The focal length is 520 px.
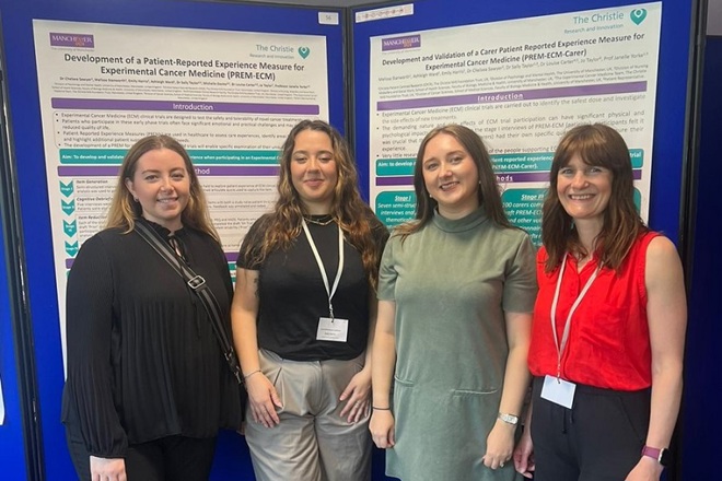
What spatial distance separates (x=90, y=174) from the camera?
2.02m

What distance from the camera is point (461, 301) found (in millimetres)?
1522

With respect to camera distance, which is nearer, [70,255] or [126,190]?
[126,190]

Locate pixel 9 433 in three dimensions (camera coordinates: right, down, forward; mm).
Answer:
(-1404, 771, 2068)

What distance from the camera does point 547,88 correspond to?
1.85m

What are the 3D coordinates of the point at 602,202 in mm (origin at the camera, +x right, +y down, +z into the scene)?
(637, -100, 1369)

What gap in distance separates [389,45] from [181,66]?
2.73 feet

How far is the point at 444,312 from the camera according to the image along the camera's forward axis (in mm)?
1542

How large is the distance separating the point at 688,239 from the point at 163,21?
206 centimetres

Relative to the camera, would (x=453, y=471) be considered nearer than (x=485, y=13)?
Yes

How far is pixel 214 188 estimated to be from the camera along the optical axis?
7.01 feet

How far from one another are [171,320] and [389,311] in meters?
0.68

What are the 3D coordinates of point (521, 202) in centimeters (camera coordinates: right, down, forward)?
(60, -14, 194)

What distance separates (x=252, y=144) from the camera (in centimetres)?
215

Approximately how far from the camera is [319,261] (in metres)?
1.75

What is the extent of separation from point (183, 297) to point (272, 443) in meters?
0.62

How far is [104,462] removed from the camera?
4.91 feet

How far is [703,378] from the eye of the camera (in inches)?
82.0

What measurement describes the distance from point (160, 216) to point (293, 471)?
37.9 inches

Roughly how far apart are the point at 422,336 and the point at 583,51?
112 cm

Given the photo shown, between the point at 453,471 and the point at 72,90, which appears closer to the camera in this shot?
the point at 453,471
